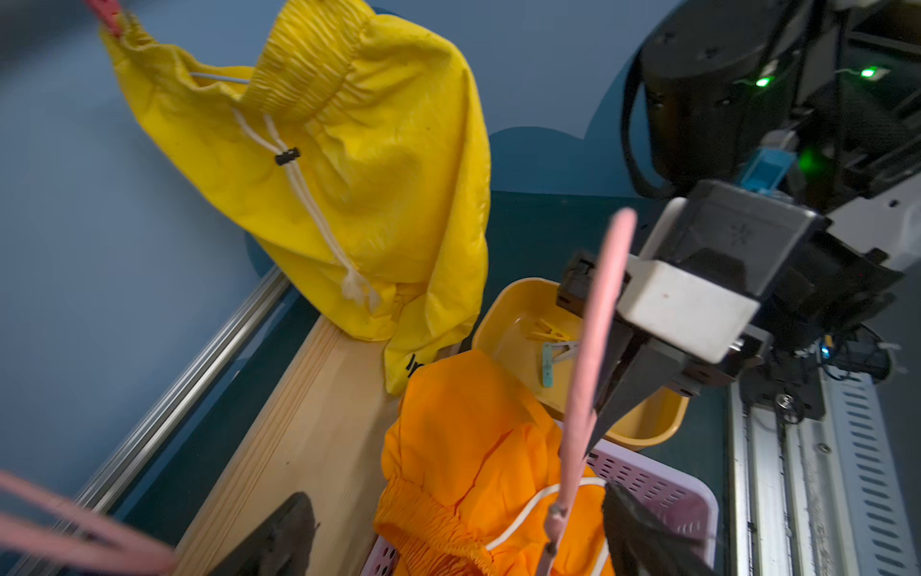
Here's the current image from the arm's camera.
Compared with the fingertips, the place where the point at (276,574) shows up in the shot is lower.
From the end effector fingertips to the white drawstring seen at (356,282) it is 34 cm.
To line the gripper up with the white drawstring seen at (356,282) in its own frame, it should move 12 cm to the left and 6 cm down.
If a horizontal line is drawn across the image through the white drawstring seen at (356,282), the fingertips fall below it.
